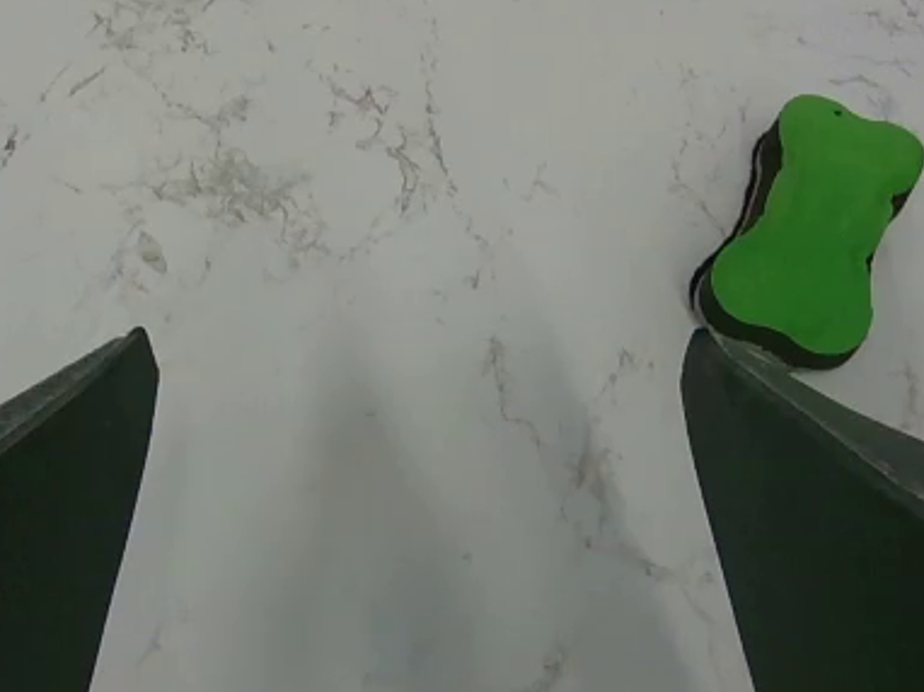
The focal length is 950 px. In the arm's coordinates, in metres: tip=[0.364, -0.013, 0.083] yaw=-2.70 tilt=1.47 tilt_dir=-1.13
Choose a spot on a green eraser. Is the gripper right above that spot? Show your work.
Green eraser: at (784, 289)
Spot straight below the gripper: (419, 510)
Gap right in the image ≈ 0.083 m
Gap up in the image ≈ 0.043 m
Image right, in the arm's axes = (cos(yaw), sin(yaw)) = (cos(-2.70), sin(-2.70)) = (-0.904, -0.427)
Image up, in the arm's axes = (-sin(yaw), cos(yaw)) = (0.427, -0.904)
Move = gap right × image right + gap up × image up = 0.083 × (-0.904, -0.427) + 0.043 × (0.427, -0.904) = (-0.057, -0.074) m
New position = tip + move = (0.364, -0.013) + (-0.057, -0.074) = (0.307, -0.087) m
Length of the move = √((-0.057)² + (-0.074)²) = 0.093 m
Lined up (within 0.02 m)? 0.093 ≥ 0.02, so no
